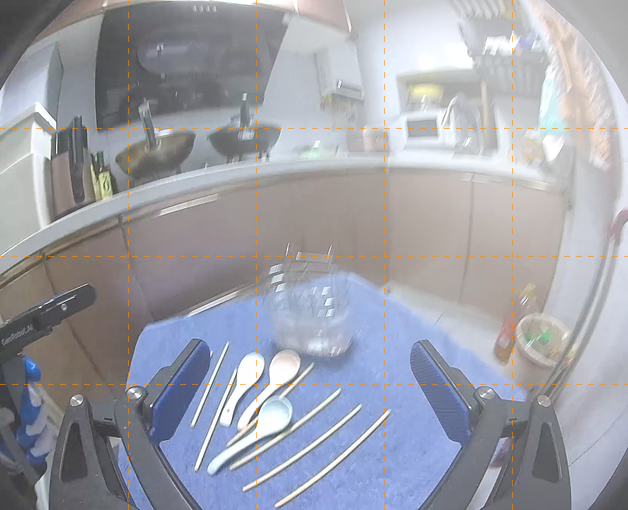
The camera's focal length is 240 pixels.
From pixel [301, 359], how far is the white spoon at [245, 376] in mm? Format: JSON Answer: {"result_mm": 94}
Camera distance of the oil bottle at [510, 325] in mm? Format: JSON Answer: {"result_mm": 691}
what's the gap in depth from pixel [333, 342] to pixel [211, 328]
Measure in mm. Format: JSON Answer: {"result_mm": 138}
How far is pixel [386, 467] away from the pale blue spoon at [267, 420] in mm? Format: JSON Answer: {"result_mm": 166}
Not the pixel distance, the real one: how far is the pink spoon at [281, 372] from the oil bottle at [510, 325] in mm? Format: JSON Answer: {"result_mm": 906}
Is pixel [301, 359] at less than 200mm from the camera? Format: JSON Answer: {"result": false}
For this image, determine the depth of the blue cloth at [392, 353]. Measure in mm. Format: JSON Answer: {"result_mm": 376}
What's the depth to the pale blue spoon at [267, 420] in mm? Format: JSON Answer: {"result_mm": 274}
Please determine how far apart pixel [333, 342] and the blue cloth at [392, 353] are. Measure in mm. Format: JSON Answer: {"result_mm": 110}
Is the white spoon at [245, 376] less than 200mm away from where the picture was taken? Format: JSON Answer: {"result": false}
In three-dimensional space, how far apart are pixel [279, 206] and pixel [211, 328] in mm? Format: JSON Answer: {"result_mm": 433}
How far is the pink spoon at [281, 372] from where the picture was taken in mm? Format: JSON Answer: {"result_mm": 344}
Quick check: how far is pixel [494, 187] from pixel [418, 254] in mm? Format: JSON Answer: {"result_mm": 527}
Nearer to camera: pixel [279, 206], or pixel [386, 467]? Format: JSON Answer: {"result": "pixel [386, 467]"}
